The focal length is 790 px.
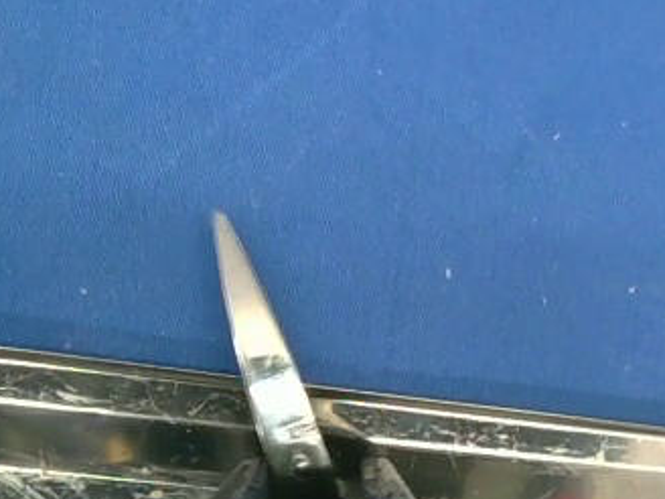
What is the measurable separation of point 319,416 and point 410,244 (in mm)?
39

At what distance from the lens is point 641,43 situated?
0.566ft

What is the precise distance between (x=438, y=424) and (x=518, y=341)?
0.024 meters

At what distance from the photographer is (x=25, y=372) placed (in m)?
0.142

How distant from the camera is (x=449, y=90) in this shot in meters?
0.164

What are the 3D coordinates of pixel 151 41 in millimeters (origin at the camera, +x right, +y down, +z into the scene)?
(-34, -39, 156)

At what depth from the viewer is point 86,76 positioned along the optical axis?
154 mm

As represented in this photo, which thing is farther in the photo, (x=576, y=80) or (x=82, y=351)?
(x=576, y=80)

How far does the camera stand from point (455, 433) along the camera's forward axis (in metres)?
0.154

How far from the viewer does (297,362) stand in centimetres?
15.3

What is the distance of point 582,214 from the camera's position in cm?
16.6

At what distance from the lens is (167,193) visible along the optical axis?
0.504 feet

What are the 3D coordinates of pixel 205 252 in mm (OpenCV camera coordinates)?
(-24, 1, 153)

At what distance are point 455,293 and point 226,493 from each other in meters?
0.063

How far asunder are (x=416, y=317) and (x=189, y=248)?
0.152 feet

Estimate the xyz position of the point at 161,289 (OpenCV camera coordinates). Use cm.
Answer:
(-3.2, 0.8, 15.1)

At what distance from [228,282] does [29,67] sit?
5.4 centimetres

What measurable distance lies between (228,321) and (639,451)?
89mm

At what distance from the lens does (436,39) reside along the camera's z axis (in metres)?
0.165
